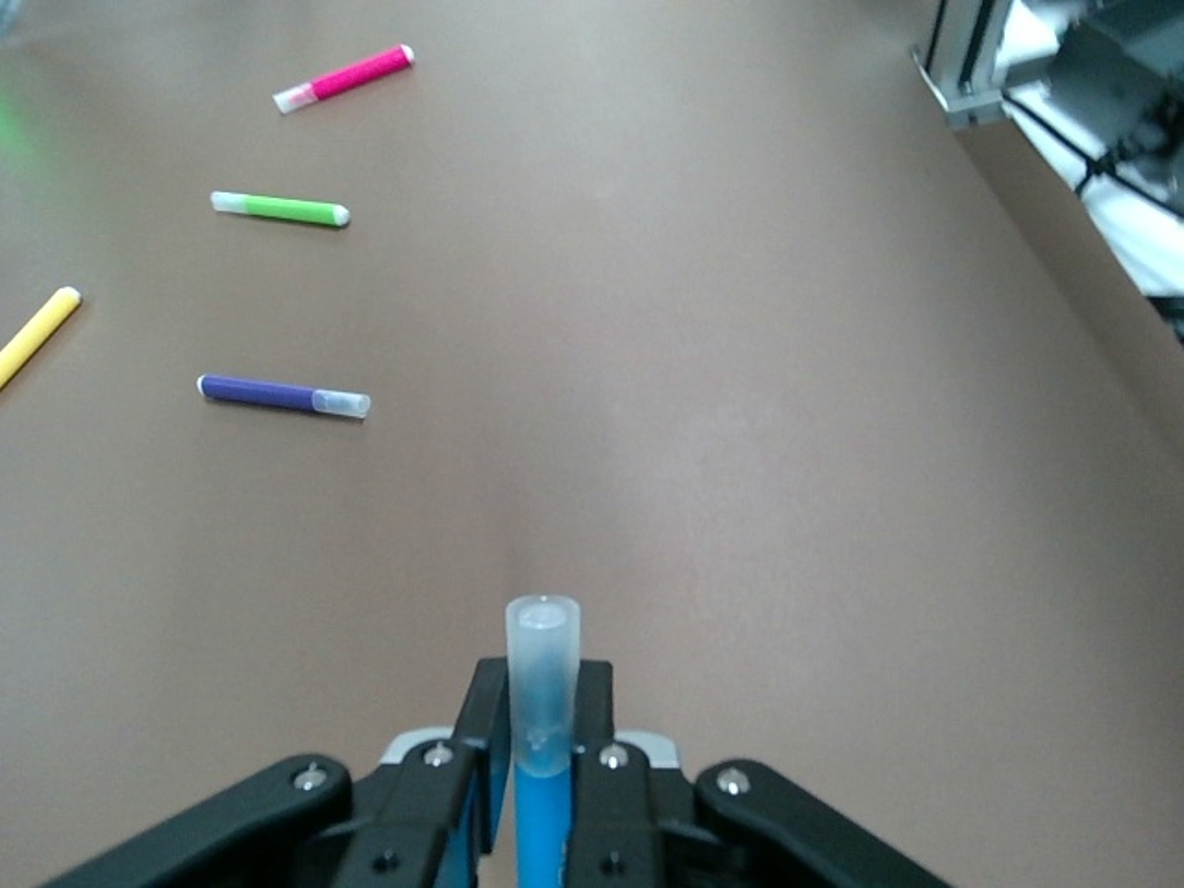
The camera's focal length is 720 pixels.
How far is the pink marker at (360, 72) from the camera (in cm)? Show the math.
Actual size ≈ 13.5 cm
Edges: (276, 105), (412, 52)
Size in pixels = √((412 - 276)² + (105 - 52)²) = 146 px
Distance = focal length · actual size / size in pixels = 720 · 13.5 / 146 = 66.6 cm
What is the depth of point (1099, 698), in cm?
31.9
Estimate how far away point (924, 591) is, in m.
0.355
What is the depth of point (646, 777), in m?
0.114
